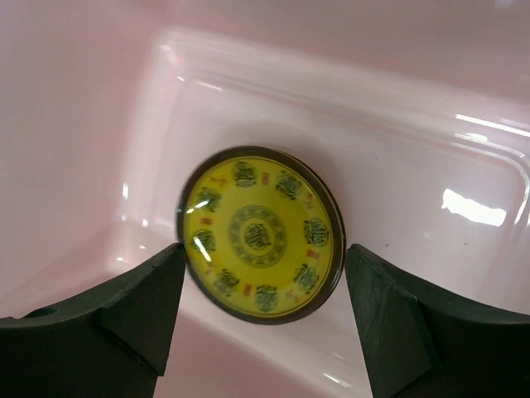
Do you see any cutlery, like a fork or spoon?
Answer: No, no cutlery.
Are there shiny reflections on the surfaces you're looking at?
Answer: Yes, there are.
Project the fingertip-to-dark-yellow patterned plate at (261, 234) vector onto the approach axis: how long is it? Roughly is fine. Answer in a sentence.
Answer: For the fingertips to be even with the dark-yellow patterned plate at (261, 234), the arm must advance 8 cm.
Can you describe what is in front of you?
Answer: I see a glossy, round yellow plate with a dark rim and green and red patterns on it, resting inside a shiny pale pink container. My two black gripper fingers reach in from the bottom, one on each side of the plate's lower part.
